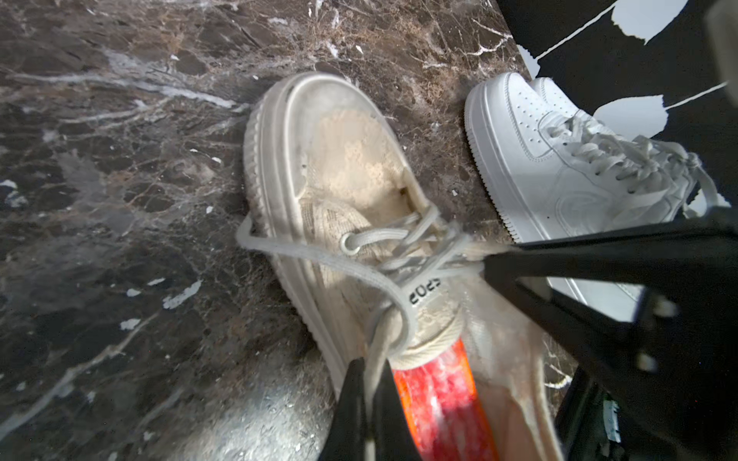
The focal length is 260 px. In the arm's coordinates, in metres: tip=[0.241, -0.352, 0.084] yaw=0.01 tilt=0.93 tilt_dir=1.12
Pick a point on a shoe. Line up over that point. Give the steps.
Shoe: at (572, 181)
Spot straight below the gripper: (301, 351)
Error right in the image ~ 0.230 m
Error up in the image ~ 0.132 m
Image right, in the arm's axes = (cos(yaw), sin(yaw)) = (cos(0.01), sin(0.01)) = (1.000, 0.010)
Image up, in the arm's axes = (-sin(yaw), cos(yaw)) = (-0.010, 1.000)
Move = error right * image right + error up * image up = 0.230 * (1.000, 0.010) + 0.132 * (-0.010, 1.000) = (0.229, 0.134) m
Goal = tip + move = (0.241, -0.352) + (0.229, 0.134) = (0.470, -0.218) m
Distance to move = sqrt(0.229**2 + 0.134**2) = 0.265 m
Lined up already (within 0.02 m)? 0.265 >= 0.02, so no
